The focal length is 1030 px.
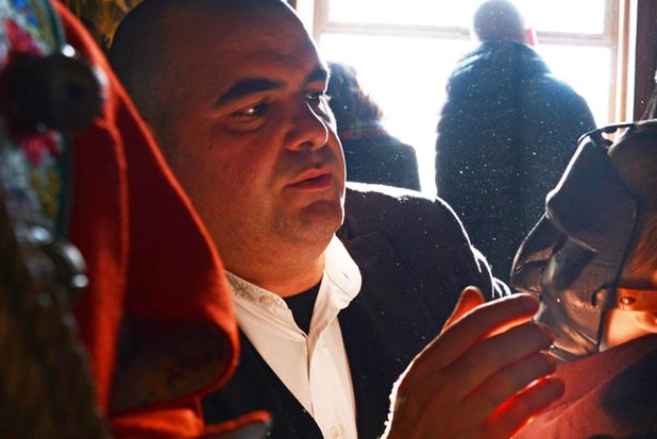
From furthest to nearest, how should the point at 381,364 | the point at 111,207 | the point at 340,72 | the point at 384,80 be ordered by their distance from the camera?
the point at 384,80 > the point at 340,72 > the point at 381,364 > the point at 111,207

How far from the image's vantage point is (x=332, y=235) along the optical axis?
1.33 meters

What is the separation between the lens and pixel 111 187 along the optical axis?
52cm

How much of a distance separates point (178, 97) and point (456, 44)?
2512mm

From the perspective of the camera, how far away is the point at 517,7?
2.79 meters

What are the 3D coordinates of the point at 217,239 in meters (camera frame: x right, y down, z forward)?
(-0.15, 0.03, 1.38)

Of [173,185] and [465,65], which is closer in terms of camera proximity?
[173,185]

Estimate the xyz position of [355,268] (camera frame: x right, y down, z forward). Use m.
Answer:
(0.04, 0.07, 1.49)

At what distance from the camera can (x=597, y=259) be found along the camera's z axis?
1063 millimetres

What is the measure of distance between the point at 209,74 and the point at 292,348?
377 millimetres

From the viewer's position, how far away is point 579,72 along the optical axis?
3.66 m

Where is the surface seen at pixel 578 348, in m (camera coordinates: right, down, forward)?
(0.27, 0.14, 1.10)

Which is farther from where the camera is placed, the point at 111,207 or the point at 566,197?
the point at 566,197

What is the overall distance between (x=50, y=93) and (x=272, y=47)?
0.93 metres

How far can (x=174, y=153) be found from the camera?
1.41 metres

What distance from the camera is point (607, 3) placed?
144 inches

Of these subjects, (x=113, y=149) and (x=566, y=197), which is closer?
(x=113, y=149)

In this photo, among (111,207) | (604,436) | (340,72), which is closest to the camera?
(111,207)

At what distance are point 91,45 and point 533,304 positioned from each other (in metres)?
0.49

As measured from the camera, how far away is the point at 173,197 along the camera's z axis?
578 millimetres

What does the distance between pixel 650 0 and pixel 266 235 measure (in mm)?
2291

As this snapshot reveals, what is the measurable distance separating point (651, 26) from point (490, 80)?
4.05 ft

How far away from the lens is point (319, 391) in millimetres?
1326
